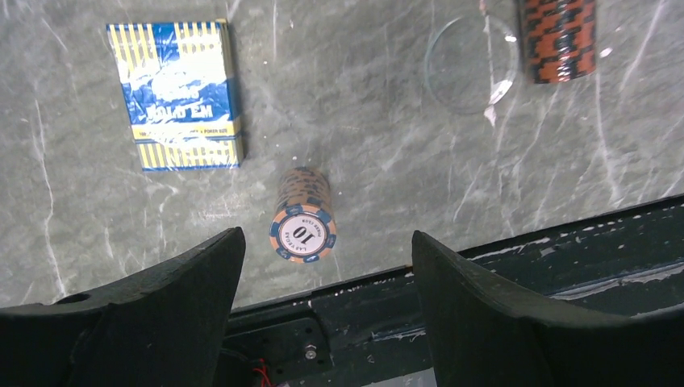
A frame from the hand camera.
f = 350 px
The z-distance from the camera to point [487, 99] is 24.7 cm.
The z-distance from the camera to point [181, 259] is 10.4 cm.
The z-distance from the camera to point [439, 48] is 23.3 cm.
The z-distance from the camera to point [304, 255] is 21.4 cm.
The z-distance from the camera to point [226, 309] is 12.6 cm.
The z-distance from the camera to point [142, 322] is 7.4 cm.
